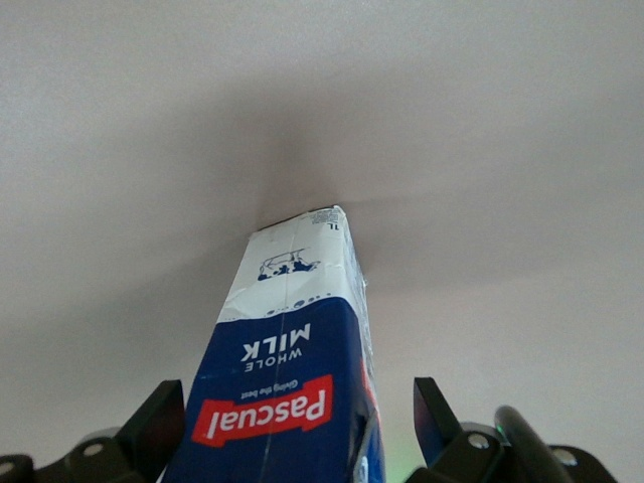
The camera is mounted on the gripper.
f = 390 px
[request] Check whether the milk near (293, 353) sits less than 0.8 centimetres away from the jaw tips. Return JSON.
[reply] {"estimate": false}
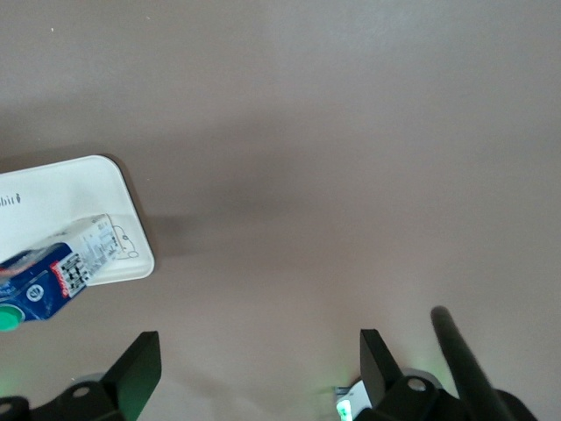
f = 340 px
[request] Check whether the milk near (45, 280) sits less than 20 centimetres away from the jaw tips. Return JSON.
[reply] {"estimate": false}
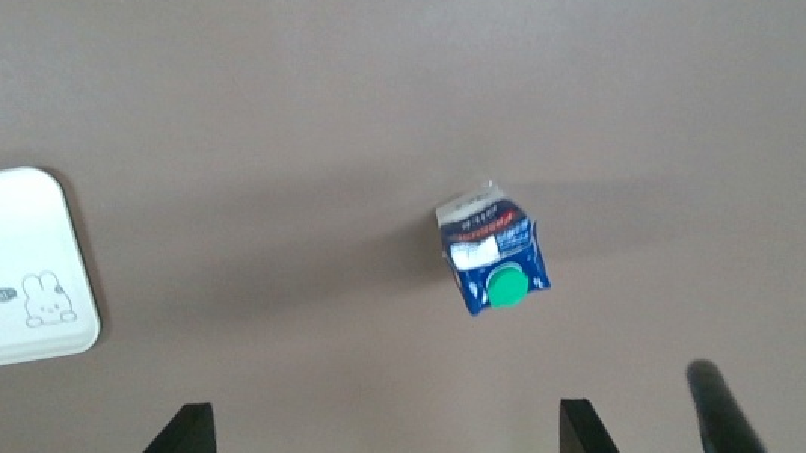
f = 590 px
[request] Check whether the green cap sits less than 70 centimetres away from the jaw tips. Return JSON.
[reply] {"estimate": true}
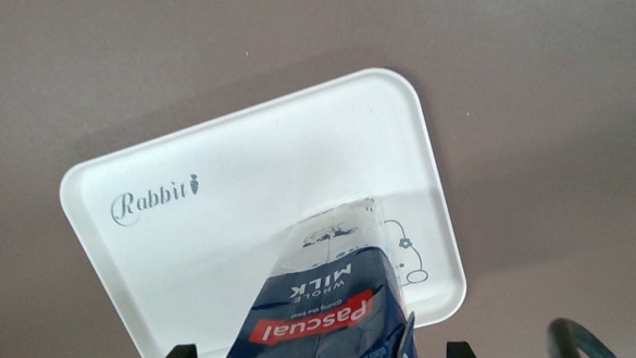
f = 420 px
[request] Check whether the tray near (251, 222) sits less than 50 centimetres away from the jaw tips. Return JSON.
[reply] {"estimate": true}
